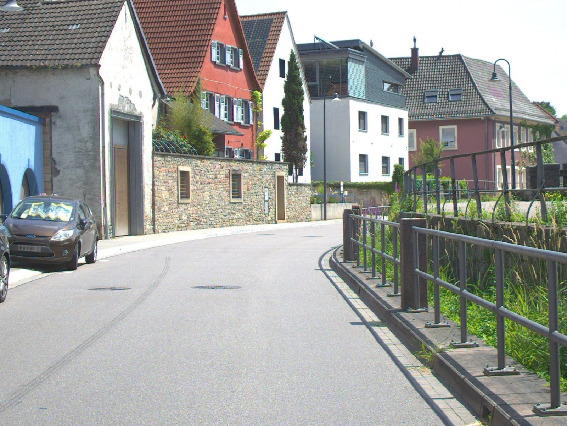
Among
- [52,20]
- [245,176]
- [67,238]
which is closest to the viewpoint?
[67,238]

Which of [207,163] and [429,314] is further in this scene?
[207,163]

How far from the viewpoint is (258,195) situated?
54138 millimetres

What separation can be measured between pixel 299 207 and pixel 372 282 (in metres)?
39.0

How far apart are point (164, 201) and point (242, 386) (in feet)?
114

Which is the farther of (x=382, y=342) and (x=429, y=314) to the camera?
(x=429, y=314)

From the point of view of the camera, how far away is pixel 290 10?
66.6 m

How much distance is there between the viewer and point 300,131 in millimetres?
60690

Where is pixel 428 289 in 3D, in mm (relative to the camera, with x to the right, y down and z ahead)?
(1742, 912, 14530)

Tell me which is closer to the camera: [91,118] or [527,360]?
[527,360]

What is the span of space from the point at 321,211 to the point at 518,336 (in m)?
51.5

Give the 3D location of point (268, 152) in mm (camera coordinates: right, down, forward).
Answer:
(-781, -3135, 63126)

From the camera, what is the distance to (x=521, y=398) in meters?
8.39

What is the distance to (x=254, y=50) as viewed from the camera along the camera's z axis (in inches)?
2386

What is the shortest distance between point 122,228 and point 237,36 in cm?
2098

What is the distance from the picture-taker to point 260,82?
61344mm

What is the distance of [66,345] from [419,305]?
444cm

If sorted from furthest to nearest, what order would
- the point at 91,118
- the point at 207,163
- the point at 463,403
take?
the point at 207,163 → the point at 91,118 → the point at 463,403

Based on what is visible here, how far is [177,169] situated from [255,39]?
655 inches

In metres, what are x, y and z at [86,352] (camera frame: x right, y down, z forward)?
(-1.93, 1.36, 11.95)

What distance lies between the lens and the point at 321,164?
7016 centimetres

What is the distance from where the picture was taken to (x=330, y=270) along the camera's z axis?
2524cm

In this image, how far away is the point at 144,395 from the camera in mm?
9270
